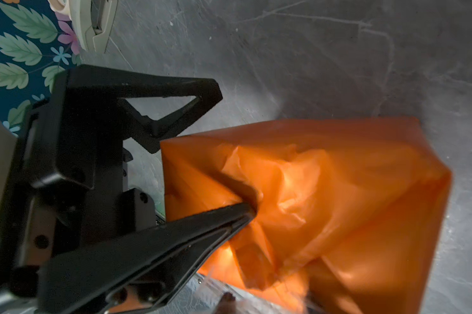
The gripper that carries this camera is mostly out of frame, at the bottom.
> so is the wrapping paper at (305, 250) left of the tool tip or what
no
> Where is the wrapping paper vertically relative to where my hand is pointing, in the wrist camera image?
About 0.026 m up.
